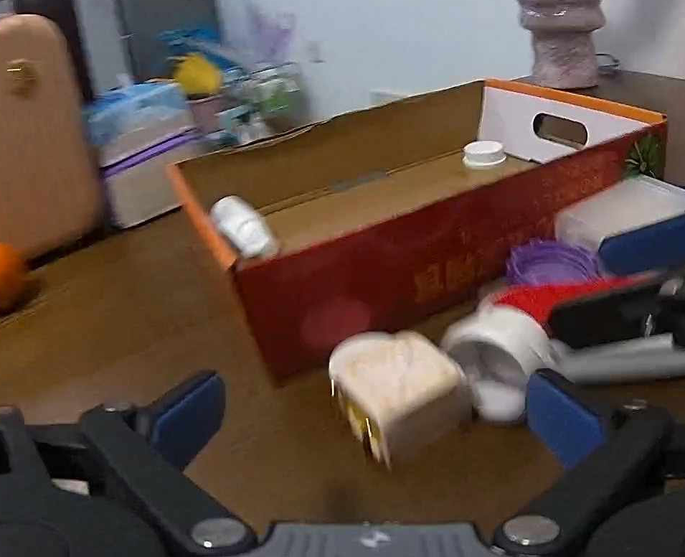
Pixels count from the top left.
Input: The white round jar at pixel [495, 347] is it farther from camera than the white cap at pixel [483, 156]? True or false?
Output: False.
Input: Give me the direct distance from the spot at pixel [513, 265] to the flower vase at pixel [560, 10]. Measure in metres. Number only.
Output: 0.574
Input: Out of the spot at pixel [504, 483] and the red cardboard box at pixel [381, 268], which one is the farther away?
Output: red cardboard box at pixel [381, 268]
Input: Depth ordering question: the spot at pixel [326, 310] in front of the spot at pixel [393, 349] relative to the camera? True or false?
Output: False.
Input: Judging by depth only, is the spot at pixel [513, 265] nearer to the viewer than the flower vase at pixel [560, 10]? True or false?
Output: True.
